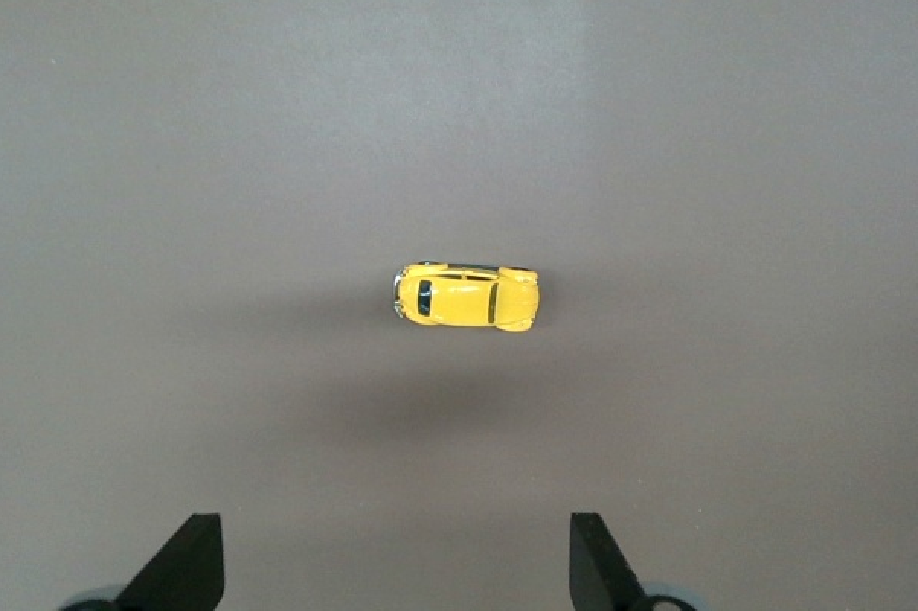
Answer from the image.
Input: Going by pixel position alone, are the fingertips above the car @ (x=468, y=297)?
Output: no
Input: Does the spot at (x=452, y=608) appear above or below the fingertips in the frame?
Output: below
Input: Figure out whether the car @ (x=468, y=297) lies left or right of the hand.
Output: right
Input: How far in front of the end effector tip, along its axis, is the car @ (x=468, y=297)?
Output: roughly 0.267 m
